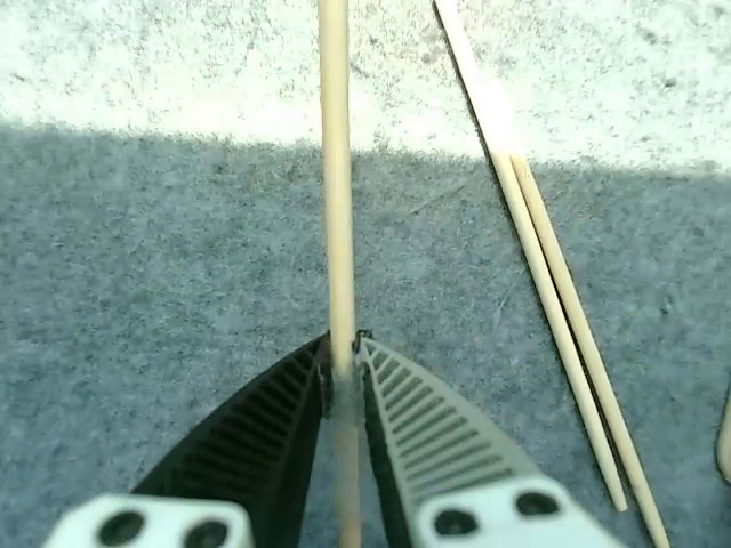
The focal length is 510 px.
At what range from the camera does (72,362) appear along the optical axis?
18.9 cm

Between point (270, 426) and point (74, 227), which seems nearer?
point (270, 426)

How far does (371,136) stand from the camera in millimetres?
181

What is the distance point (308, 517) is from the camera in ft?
0.641

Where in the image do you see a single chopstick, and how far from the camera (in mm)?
(334, 171), 116 mm

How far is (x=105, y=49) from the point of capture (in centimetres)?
17.7

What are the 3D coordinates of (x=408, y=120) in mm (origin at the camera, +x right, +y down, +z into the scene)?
(15, -54, 180)

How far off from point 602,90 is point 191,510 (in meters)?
0.179

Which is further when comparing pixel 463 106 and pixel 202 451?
pixel 463 106

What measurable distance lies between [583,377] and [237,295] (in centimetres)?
12.9

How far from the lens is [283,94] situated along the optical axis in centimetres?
17.9

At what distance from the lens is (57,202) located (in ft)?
0.599

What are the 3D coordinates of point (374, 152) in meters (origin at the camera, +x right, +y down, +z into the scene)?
(0.003, -0.043, 0.181)

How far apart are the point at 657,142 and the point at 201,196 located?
0.161 metres

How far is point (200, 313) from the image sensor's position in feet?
0.614

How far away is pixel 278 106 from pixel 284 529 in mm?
138

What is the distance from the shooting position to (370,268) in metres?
0.186
